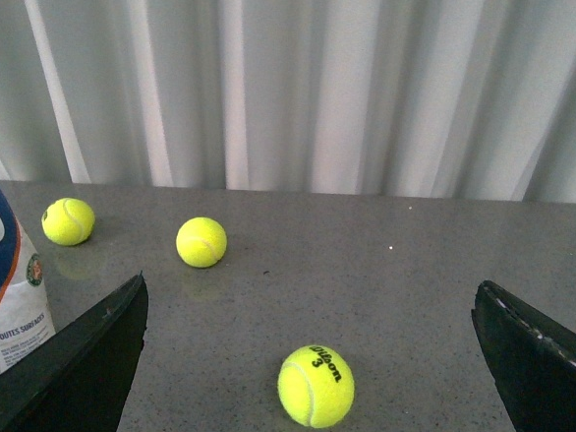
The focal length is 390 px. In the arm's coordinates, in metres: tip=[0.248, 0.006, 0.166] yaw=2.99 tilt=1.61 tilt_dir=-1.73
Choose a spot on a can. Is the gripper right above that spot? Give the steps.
Can: at (4, 317)
Going straight down, the gripper lands: below the picture
Offset right in the picture ~ -0.216 m
Offset up in the picture ~ 0.142 m
Picture right, in the arm's axes = (cos(yaw), sin(yaw)) = (cos(2.99), sin(2.99)) = (-0.989, 0.151)
Picture up, in the arm's axes = (-sin(yaw), cos(yaw)) = (-0.151, -0.989)
Move = offset right * picture right + offset up * picture up = -0.216 * (-0.989, 0.151) + 0.142 * (-0.151, -0.989) = (0.192, -0.173) m
Target = tip + move = (0.248, 0.006) + (0.192, -0.173) = (0.440, -0.167) m
Length of the move = sqrt(0.192**2 + (-0.173)**2) = 0.258 m
Lined up (within 0.02 m)? 0.258 >= 0.02, so no
